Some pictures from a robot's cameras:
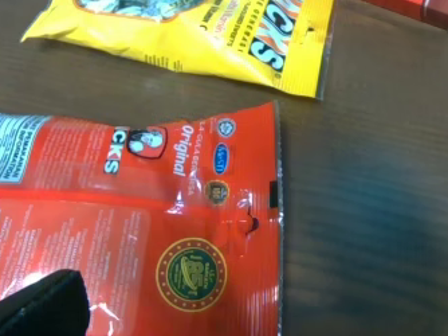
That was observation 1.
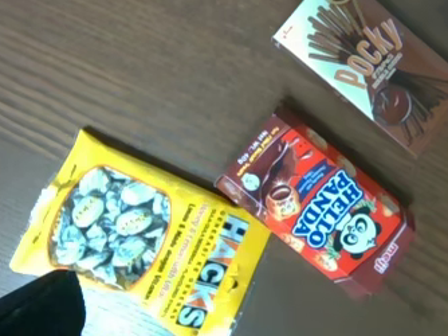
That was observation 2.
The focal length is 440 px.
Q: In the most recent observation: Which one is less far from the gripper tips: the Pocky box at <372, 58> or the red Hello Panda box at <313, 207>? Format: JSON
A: {"answer": "red Hello Panda box"}
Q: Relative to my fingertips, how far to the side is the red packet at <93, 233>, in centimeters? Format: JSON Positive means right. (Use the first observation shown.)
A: {"right_cm": -7.1}
